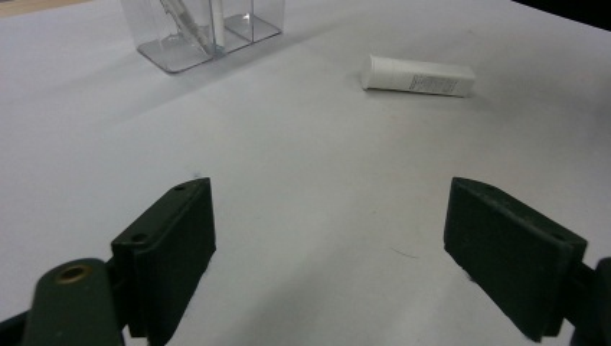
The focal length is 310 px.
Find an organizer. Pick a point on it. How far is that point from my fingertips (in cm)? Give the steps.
Where the fingertips would meet: at (332, 194), depth: about 11.4 cm
Organizer: at (188, 32), depth: about 23.3 cm
Forward = object depth - fingertip depth = 23.3 - 11.4 = 11.9 cm
Right of the fingertips: about -9.7 cm
Down from the fingertips: about -11.3 cm
Distance = sqrt(forward^2 + right^2 + down^2) = sqrt(11.9^2 + (-9.7)^2 + (-11.3)^2) = 19.1 cm
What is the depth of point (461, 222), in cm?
9.0
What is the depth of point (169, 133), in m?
0.203
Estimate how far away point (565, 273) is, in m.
0.063
